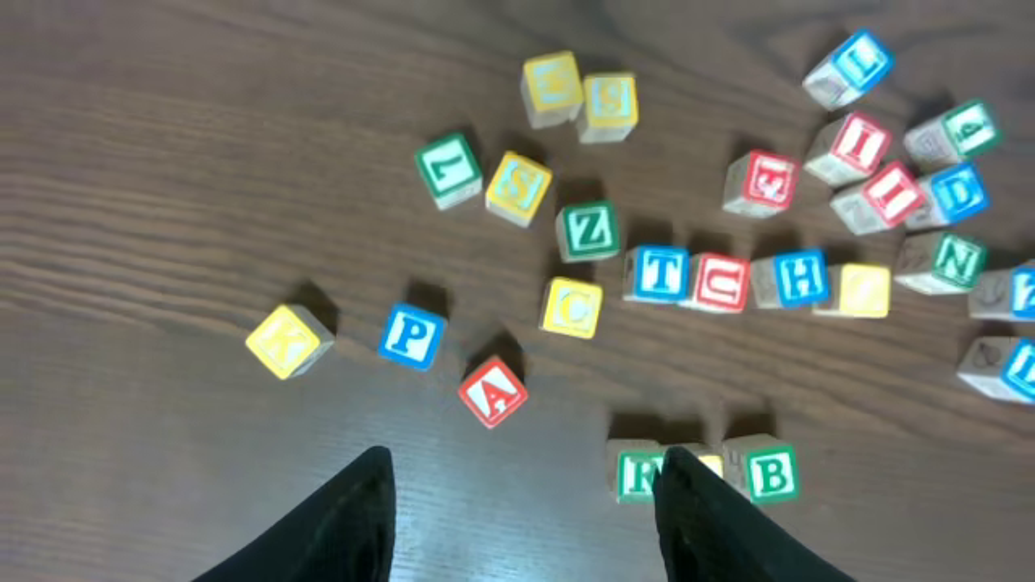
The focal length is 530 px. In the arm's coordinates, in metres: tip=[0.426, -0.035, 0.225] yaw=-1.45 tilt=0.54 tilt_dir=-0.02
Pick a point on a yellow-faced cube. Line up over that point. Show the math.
Yellow-faced cube: pixel (290, 341)
Where the gripper would land: (488, 380)
Error right in the picture ≈ -0.109 m
Error up in the picture ≈ 0.020 m
Picture right, in the arm's axes = (cos(yaw), sin(yaw)) = (cos(-1.45), sin(-1.45)) = (0.121, -0.993)
Picture up, in the arm's axes = (-sin(yaw), cos(yaw)) = (0.993, 0.121)
Move = error right × picture right + error up × picture up = -0.109 × (0.121, -0.993) + 0.020 × (0.993, 0.121) = (0.007, 0.111) m
Goal = tip + move = (0.426, -0.035) + (0.007, 0.111) = (0.433, 0.076) m
Distance to move = √(0.007² + 0.111²) = 0.111 m
Already lined up (within 0.02 m)? 0.111 ≥ 0.02, so no
